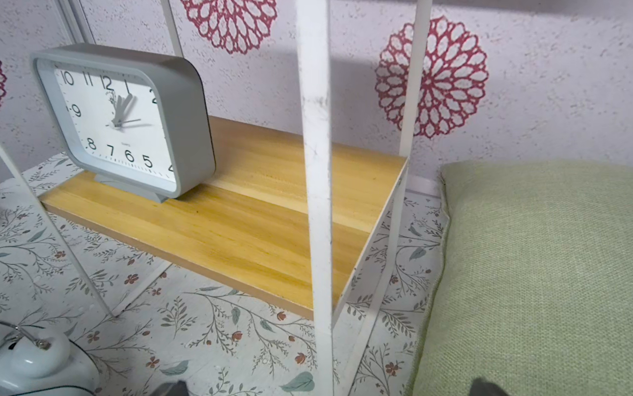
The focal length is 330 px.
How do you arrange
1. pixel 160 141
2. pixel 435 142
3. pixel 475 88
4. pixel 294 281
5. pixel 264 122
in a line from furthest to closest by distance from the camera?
pixel 264 122
pixel 435 142
pixel 475 88
pixel 160 141
pixel 294 281

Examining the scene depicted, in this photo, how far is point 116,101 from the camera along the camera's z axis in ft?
0.92

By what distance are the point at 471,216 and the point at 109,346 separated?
0.43 meters

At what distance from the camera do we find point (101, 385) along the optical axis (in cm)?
33.6

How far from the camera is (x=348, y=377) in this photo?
333 millimetres

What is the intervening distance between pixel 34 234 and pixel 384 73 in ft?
1.96

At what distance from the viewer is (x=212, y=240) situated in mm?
257

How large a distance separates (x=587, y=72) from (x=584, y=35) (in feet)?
0.15

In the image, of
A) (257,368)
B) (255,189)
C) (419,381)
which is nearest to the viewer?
(419,381)

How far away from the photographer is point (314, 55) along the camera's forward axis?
0.377ft

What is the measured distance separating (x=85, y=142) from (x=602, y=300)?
459mm

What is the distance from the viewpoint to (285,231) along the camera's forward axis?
262mm

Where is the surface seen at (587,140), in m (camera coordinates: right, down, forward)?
(0.393, -0.077, 0.467)

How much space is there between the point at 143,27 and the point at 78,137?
47.7 cm

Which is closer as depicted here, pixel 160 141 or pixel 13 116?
pixel 160 141

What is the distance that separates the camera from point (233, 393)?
32.5 cm

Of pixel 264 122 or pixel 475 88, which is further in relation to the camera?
pixel 264 122

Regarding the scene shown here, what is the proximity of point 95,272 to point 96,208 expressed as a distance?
0.699ft

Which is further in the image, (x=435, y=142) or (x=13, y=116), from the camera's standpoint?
(x=13, y=116)

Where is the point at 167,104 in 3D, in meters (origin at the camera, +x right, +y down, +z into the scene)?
(-0.106, -0.061, 0.242)

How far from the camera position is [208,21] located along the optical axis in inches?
24.91

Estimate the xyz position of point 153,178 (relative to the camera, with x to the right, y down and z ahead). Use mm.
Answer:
(-143, -15, 298)

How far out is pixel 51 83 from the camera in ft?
0.97
